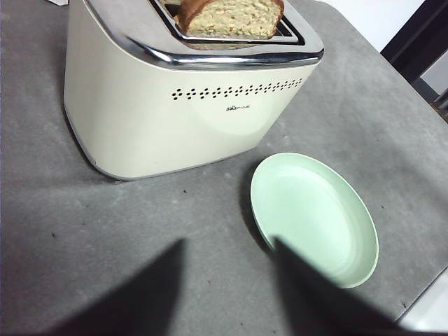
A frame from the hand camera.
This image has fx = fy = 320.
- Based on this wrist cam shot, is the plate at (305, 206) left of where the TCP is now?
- no
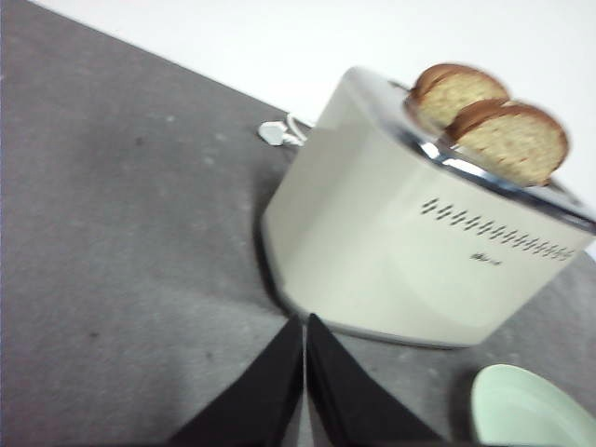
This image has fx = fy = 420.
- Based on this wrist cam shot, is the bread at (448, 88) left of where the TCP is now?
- no
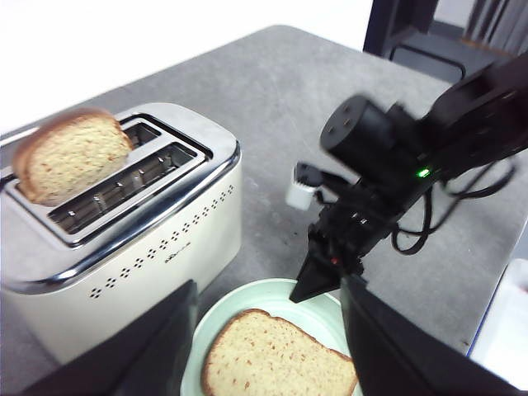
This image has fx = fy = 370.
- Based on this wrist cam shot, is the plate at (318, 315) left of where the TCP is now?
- no
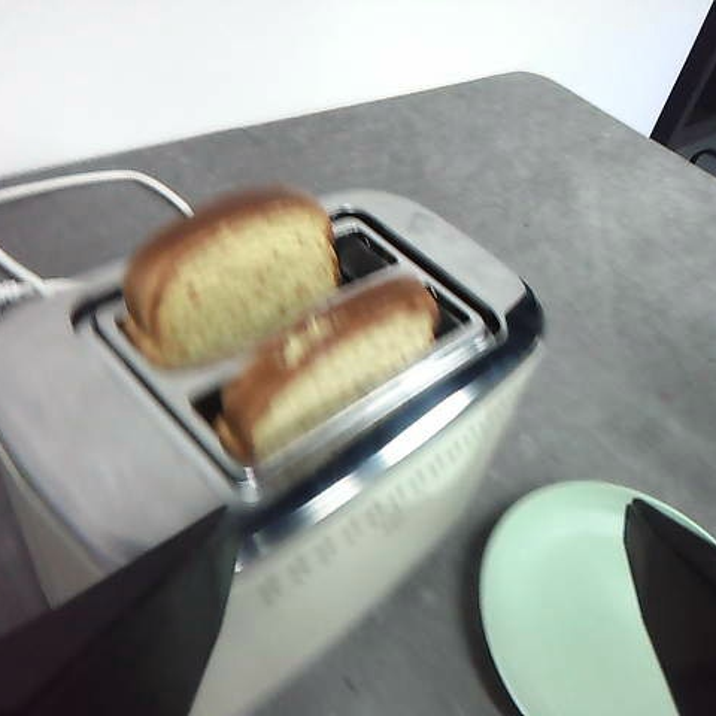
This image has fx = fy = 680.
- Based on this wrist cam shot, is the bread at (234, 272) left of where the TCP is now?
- yes
